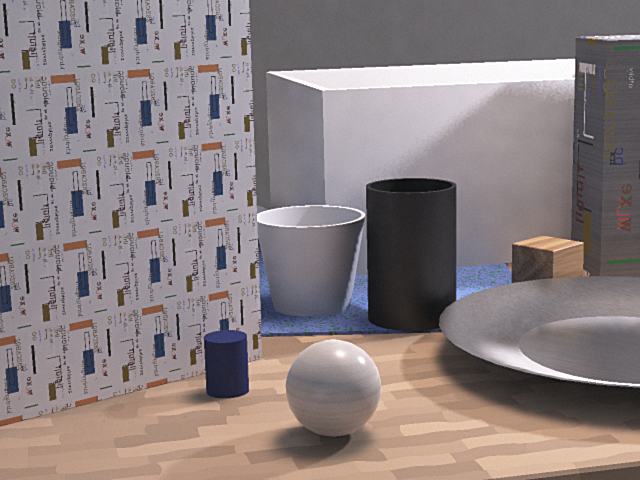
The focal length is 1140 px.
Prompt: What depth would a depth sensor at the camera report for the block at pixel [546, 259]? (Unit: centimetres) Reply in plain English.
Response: Roughly 93.8 cm from the viewpoint.

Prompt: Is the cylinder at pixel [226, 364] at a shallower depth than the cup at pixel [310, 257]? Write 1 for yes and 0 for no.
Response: 1

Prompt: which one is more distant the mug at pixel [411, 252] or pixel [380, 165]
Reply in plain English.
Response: Pixel [380, 165] is deeper.

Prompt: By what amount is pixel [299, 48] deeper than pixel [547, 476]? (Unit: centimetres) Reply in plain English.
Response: My estimate is 377.1 cm.

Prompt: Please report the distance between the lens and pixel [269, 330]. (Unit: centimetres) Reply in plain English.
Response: Close to 87.9 cm.

